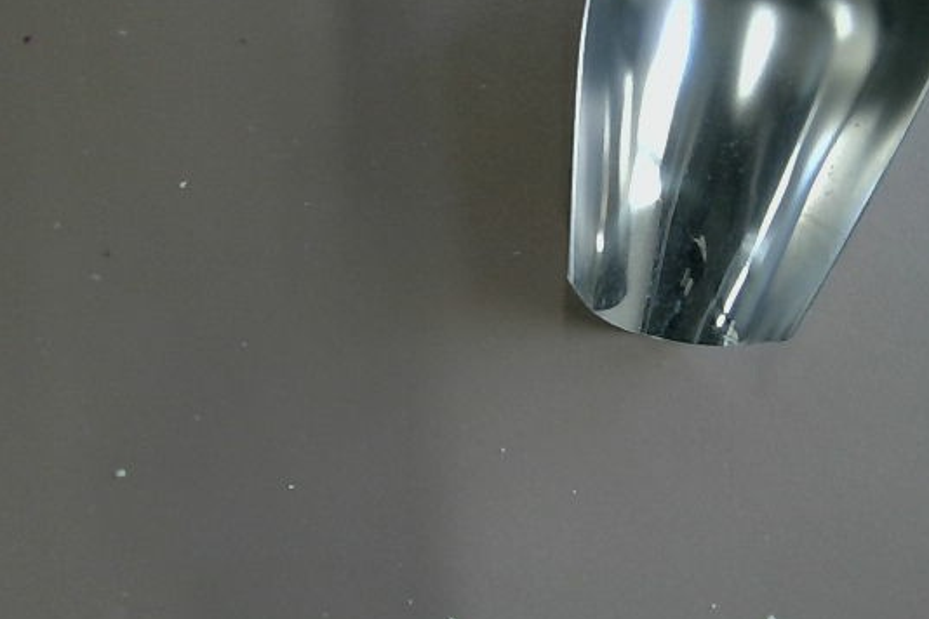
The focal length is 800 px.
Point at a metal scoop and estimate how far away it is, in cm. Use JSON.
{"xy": [761, 98], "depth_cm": 23.7}
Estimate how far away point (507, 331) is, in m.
0.261
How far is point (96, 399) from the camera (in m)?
0.263
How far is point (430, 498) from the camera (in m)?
0.263
